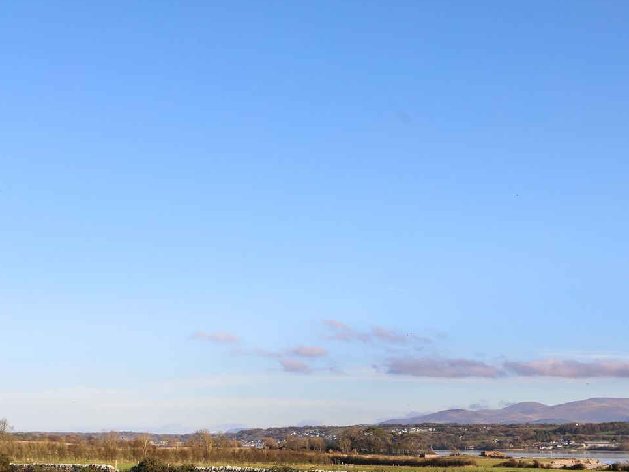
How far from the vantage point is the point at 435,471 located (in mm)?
45886

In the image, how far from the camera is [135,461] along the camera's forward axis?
53.5m

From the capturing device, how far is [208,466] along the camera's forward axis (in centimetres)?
4391

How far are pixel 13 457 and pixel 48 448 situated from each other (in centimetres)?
867

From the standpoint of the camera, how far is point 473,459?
5946 cm

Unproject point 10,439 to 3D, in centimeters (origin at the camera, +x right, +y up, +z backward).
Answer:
(-3016, -2039, -7405)

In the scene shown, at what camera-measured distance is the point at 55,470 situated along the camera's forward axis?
40.8 m

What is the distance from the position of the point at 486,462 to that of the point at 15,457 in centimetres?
3589

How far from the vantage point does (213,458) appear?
54275mm

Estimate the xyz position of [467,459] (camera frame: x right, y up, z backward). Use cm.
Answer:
(1287, -1887, -5942)

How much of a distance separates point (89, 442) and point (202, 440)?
1298 centimetres

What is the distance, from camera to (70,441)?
7308 centimetres

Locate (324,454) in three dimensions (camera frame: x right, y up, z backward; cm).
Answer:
(92, -1870, -6108)

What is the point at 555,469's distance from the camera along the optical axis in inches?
1880

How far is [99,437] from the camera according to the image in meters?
81.0
